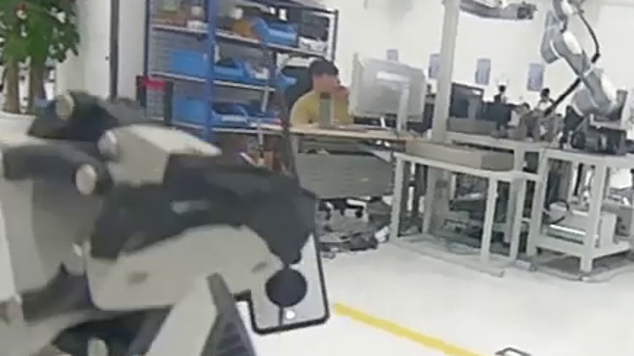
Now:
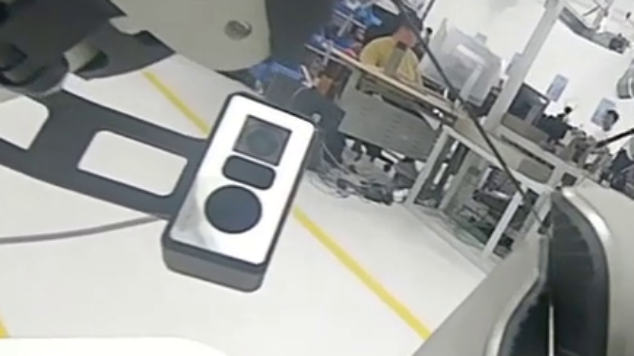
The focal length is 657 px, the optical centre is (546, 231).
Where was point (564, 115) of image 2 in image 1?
[501, 96]
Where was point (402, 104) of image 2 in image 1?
[348, 149]
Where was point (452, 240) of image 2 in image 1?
[446, 256]
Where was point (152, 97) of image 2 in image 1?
hidden
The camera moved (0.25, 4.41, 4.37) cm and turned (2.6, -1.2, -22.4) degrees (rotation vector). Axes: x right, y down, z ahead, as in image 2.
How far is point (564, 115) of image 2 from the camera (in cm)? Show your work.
In image 1: (501, 96)
Lens distortion: small
Without the rotation = (501, 96) rotated by (-2.6, 1.2, 22.4) degrees = (563, 122)
Disparity in y = 122 - 115 = 7 px, too small to triangulate
Estimated depth ≈ 445.5 cm
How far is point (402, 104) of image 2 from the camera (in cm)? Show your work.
In image 1: (348, 149)
Lens distortion: small
Without the rotation = (348, 149) rotated by (-2.6, 1.2, 22.4) degrees = (404, 113)
Disparity in y = 113 - 104 = 9 px, too small to triangulate
Estimated depth ≈ 413.6 cm
